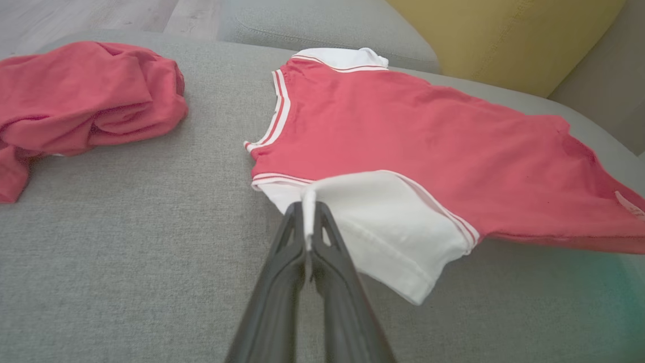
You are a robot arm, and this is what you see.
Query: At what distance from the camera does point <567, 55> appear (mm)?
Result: 699 mm.
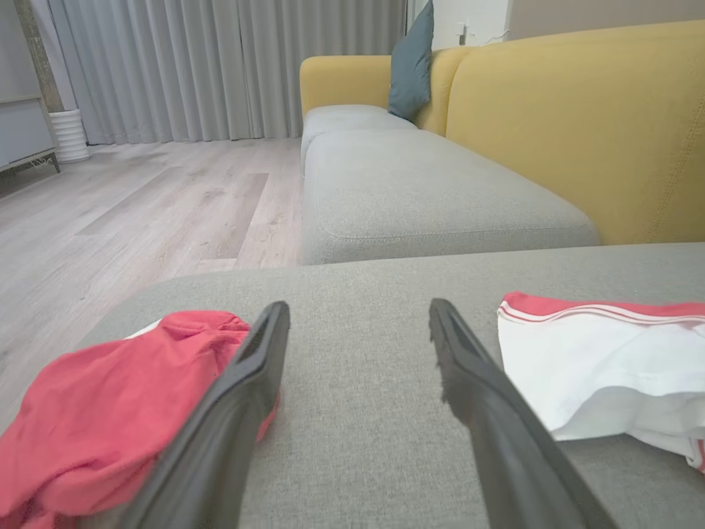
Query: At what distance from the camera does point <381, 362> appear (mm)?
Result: 283 mm.
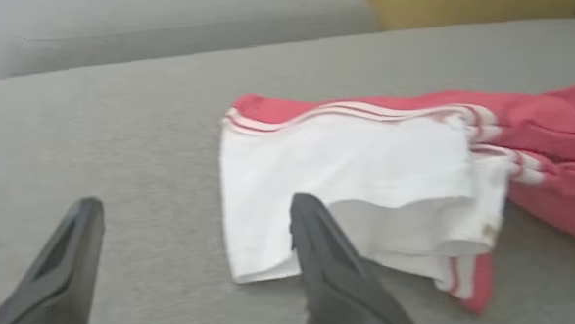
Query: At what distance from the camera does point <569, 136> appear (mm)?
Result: 251 mm.
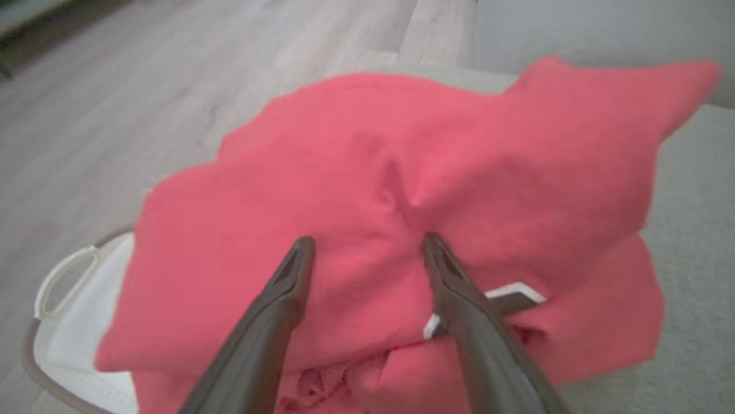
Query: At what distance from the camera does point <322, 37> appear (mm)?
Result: 1168 mm.
